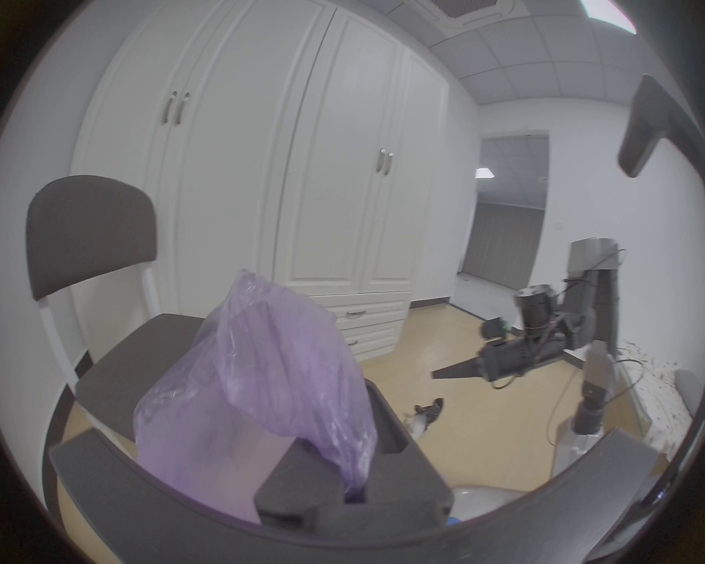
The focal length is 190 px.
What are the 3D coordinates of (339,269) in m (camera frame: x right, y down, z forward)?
(-0.049, -0.056, 0.801)

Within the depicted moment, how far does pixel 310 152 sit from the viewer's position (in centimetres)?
57.7

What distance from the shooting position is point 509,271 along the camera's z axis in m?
4.80

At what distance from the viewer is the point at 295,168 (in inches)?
22.52

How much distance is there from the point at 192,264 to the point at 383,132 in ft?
2.93

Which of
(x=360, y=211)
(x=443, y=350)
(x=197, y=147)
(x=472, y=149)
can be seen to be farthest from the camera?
(x=472, y=149)

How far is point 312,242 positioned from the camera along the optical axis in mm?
699

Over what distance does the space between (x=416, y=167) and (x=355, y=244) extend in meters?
0.52

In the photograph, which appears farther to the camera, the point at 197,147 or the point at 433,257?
the point at 433,257

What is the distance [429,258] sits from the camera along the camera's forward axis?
200.4 cm

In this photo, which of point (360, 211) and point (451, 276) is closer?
point (360, 211)

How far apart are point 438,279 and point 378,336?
59.37 inches

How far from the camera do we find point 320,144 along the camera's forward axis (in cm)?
58.1

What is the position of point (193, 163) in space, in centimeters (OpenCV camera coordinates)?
(-46.7, -35.4, 40.1)

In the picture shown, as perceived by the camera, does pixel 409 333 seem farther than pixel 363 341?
Yes

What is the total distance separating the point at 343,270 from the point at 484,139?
9.658 ft

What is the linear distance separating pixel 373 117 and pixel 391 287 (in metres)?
0.81

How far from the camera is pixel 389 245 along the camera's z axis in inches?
35.63

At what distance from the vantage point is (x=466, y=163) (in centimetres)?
187.3

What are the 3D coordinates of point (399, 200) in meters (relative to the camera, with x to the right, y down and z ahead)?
(0.229, -0.392, 0.847)

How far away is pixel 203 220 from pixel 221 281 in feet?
0.68

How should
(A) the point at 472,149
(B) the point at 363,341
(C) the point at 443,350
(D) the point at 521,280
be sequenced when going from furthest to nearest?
1. (D) the point at 521,280
2. (A) the point at 472,149
3. (C) the point at 443,350
4. (B) the point at 363,341

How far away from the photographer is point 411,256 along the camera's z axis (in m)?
1.01
